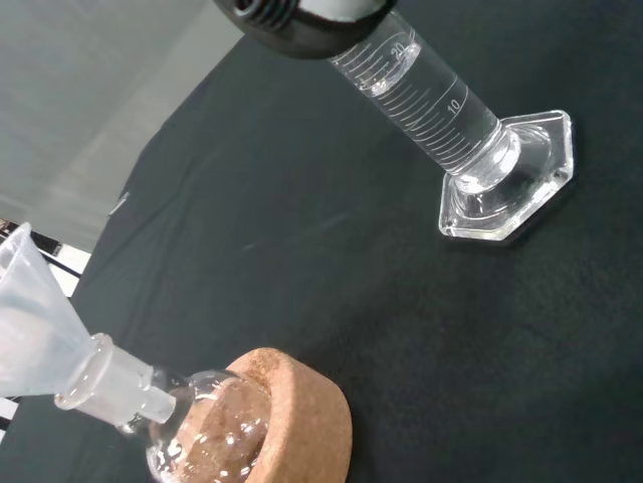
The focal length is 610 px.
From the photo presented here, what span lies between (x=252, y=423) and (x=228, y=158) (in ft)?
1.25

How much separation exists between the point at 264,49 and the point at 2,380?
586 millimetres

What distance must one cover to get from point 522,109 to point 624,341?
0.411 feet

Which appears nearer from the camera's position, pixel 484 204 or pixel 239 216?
pixel 484 204

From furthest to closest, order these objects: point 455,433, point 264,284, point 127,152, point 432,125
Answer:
point 127,152 > point 264,284 > point 432,125 > point 455,433

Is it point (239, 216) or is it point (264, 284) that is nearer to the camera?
point (264, 284)

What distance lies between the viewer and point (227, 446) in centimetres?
21.3

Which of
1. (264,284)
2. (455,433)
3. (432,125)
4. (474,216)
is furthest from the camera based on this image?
(264,284)

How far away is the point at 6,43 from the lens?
5.449ft

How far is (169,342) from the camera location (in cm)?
41.9

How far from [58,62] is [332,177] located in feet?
5.26

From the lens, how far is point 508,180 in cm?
22.6

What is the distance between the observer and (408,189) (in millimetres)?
294

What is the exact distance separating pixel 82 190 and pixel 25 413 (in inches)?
60.17

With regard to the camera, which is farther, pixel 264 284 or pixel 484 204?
pixel 264 284

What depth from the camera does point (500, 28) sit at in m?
0.31

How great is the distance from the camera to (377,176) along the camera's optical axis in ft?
1.07

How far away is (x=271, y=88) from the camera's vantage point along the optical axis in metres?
0.59

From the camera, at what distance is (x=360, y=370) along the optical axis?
24.5 centimetres

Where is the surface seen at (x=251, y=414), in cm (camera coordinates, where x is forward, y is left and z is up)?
(22.1, 2.6, -6.2)

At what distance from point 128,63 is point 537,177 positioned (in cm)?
171.0

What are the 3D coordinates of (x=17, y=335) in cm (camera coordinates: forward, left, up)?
(17.7, 8.7, -2.7)

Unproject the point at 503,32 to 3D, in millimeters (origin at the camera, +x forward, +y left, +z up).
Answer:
(309, -90, 105)
